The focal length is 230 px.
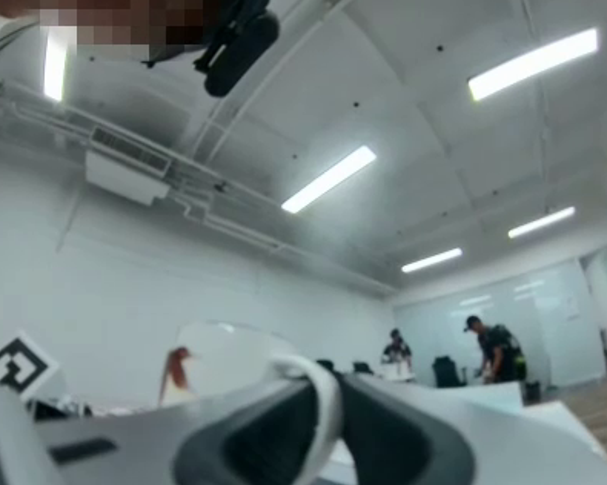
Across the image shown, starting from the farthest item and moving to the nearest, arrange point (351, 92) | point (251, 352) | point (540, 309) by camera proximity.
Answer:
point (540, 309) → point (351, 92) → point (251, 352)

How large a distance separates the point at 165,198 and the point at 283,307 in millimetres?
2522

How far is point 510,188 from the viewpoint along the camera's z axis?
3284mm

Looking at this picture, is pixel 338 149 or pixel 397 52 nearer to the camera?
pixel 397 52

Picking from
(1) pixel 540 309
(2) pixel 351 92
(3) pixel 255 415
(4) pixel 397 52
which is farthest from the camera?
(1) pixel 540 309

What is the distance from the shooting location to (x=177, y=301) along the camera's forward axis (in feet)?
9.20

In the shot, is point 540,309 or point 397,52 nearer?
point 397,52

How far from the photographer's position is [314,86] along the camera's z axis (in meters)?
2.30

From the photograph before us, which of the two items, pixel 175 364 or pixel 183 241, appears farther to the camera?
pixel 183 241

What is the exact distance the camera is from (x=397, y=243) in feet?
16.34

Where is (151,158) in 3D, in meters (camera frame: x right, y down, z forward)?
(-1.846, -1.031, 2.543)

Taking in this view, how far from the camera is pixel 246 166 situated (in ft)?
11.10

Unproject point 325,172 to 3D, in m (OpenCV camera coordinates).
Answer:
(0.206, -0.699, 2.270)

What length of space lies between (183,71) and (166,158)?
93.8 cm

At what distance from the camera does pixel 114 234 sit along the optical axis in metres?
2.63

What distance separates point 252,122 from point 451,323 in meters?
5.21

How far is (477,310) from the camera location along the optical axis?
3906 millimetres

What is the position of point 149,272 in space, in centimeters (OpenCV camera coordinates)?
(-199.1, 35.1, 273.8)

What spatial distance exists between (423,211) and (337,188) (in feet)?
6.00

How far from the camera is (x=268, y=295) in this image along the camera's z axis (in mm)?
3679

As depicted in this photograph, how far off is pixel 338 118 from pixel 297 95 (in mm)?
568

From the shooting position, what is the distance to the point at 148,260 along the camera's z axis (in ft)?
9.14

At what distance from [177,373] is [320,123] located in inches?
119.89
